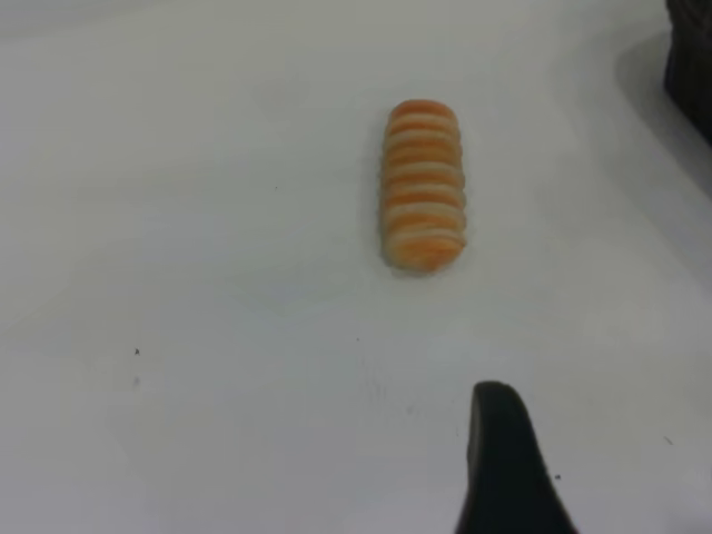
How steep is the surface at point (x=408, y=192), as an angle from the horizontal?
22 deg
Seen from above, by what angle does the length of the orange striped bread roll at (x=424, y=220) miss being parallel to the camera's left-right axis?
89 deg
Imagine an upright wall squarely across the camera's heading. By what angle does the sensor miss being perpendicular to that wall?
27 deg
